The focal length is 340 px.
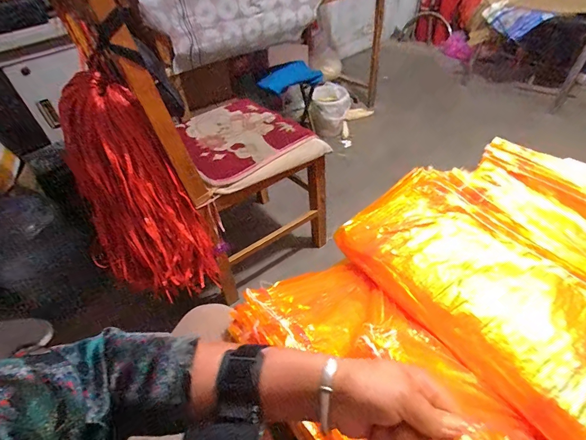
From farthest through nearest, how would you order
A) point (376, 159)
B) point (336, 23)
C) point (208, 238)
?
point (336, 23)
point (376, 159)
point (208, 238)

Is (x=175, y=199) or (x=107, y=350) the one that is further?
(x=175, y=199)

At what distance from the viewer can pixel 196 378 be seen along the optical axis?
0.908 feet

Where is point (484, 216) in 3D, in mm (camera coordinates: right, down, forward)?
(333, -6, 587)

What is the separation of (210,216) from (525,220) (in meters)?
0.640

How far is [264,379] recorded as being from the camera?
0.272 metres

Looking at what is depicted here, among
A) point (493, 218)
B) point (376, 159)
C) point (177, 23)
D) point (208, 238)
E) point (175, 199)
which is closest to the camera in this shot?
point (493, 218)

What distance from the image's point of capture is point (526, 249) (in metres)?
0.537

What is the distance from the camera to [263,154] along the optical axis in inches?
34.87

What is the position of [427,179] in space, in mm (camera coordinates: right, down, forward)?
(259, -79, 651)

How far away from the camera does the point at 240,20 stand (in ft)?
3.859

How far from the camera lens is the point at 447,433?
0.802 ft

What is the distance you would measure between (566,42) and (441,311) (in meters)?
1.827

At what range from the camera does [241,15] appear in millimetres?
1222

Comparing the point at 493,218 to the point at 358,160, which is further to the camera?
the point at 358,160

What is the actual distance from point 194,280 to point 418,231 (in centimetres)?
57.1

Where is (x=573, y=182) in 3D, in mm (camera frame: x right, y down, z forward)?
(619, -84, 747)

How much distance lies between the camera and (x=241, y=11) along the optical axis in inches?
46.83

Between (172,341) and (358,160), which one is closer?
(172,341)

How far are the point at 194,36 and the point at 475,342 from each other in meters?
1.198

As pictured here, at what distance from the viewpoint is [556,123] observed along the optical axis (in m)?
1.752

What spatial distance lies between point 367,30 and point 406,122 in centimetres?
105.8

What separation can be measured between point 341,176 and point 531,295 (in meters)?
1.158
